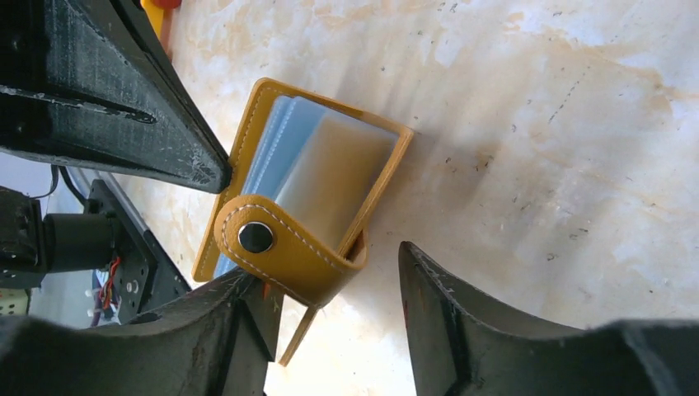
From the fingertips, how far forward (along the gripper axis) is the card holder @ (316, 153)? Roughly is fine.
That'd be 0.02 m.
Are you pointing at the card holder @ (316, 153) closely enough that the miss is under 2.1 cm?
Nope.
